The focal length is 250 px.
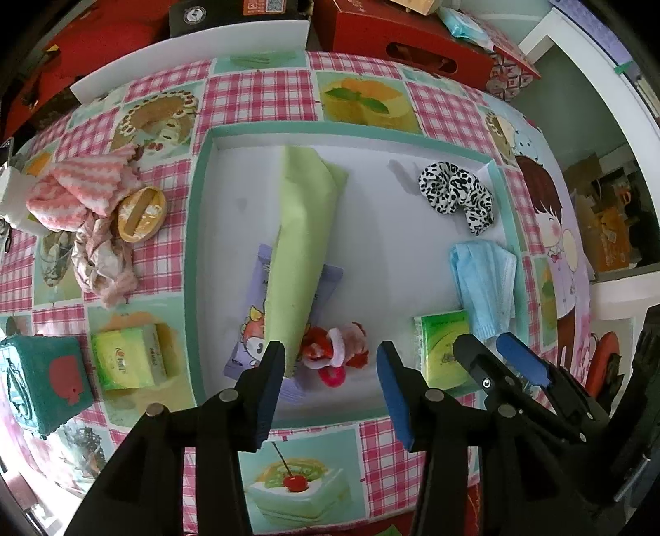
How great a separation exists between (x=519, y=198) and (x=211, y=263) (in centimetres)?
36.2

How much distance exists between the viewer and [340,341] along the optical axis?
144 millimetres

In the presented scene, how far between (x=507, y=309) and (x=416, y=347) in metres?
0.10

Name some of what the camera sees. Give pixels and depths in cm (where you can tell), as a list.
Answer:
- long green cloth (305, 248): 16.0 cm
- green tissue pack (444, 351): 17.7 cm
- pink striped cloth (78, 194)
- teal box (41, 379)
- leopard scrunchie (458, 192): 18.8 cm
- purple packet (248, 346): 16.0 cm

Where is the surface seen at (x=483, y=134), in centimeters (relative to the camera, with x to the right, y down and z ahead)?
(21.3, -20.6, 25.8)

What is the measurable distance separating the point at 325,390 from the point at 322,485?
9.4cm

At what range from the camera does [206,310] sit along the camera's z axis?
17.1 centimetres

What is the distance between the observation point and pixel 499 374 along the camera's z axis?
0.349 ft

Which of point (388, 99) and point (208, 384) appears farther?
point (388, 99)

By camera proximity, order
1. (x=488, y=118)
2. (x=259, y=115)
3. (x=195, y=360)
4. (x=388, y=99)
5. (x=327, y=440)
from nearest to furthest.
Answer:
(x=195, y=360), (x=327, y=440), (x=259, y=115), (x=388, y=99), (x=488, y=118)

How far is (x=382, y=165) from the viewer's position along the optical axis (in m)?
0.21

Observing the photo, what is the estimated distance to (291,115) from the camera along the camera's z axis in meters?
0.21

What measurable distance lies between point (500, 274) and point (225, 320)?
0.24 metres

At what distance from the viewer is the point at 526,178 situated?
0.859ft

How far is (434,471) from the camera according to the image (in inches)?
1.81

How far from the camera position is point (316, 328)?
161mm

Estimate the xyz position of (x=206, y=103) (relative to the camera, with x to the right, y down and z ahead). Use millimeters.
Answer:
(-130, -191, 196)

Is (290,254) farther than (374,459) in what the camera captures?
No
